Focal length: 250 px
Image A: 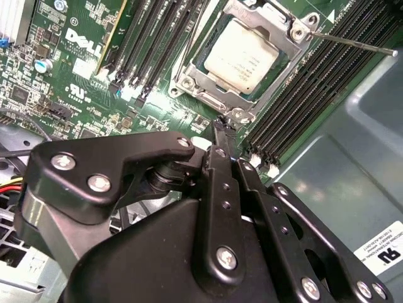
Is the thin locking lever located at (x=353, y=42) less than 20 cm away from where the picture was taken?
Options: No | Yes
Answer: Yes
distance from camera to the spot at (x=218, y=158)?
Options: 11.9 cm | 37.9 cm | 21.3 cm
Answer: 11.9 cm
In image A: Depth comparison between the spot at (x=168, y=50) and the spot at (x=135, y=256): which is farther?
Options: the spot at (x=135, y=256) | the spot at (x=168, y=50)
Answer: the spot at (x=168, y=50)
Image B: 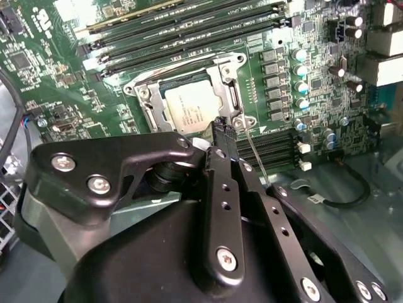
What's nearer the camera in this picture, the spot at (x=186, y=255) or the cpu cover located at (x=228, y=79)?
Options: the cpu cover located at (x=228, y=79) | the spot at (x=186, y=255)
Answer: the spot at (x=186, y=255)
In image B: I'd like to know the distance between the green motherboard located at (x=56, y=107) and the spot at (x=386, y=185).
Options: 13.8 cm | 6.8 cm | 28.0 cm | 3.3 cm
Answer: 28.0 cm
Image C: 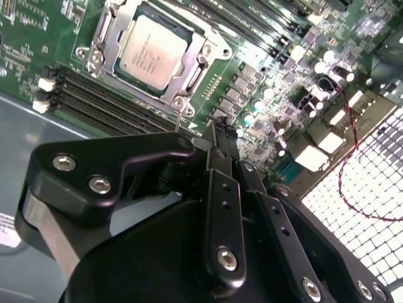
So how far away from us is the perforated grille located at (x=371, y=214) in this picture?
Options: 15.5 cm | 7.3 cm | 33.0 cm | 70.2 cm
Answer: 15.5 cm
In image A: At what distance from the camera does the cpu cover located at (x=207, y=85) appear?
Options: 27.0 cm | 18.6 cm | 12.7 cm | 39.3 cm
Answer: 18.6 cm
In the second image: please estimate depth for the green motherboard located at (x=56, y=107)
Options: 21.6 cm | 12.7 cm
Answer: 21.6 cm
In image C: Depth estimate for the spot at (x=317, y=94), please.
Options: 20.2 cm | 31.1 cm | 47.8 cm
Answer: 20.2 cm
